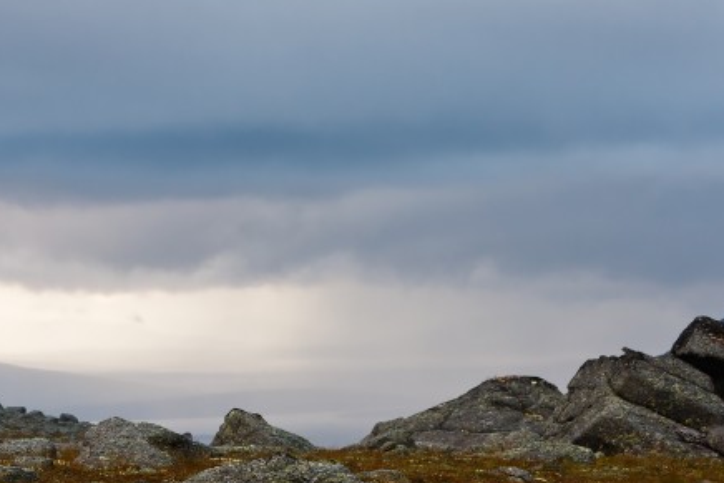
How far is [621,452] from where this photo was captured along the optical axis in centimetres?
6097

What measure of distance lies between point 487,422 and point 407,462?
17013mm

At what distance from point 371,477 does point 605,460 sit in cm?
1445

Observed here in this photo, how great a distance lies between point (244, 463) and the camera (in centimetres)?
3615

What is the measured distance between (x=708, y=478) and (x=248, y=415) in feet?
107

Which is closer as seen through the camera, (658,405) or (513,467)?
(513,467)

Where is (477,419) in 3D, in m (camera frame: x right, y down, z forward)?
(8.17, 12.63, 74.12)

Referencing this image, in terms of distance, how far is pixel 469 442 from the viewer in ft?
230

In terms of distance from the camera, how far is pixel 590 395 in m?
67.8

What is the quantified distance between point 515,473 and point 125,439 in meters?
21.4

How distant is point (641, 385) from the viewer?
6537 centimetres

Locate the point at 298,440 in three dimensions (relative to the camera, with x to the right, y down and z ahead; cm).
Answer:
(-441, 1374, 7146)

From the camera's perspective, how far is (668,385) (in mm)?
64677

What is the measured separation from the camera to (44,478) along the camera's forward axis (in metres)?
47.3

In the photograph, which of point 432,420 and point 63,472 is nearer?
point 63,472

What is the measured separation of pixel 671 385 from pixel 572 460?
1162 cm

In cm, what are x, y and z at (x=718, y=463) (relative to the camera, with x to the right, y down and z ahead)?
(1887, 1183, 5581)

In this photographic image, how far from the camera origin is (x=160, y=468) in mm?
52854

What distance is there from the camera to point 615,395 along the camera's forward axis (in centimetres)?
6597

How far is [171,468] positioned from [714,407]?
32.8 m

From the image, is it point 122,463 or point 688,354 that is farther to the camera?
point 688,354
